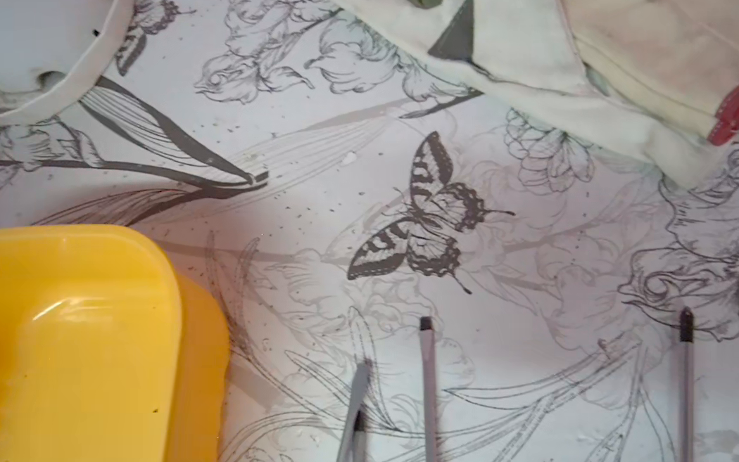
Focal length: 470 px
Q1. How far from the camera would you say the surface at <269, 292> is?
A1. About 10.6in

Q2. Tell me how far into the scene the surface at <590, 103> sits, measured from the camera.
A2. About 9.7in

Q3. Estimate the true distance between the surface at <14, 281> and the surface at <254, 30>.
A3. About 8.0in

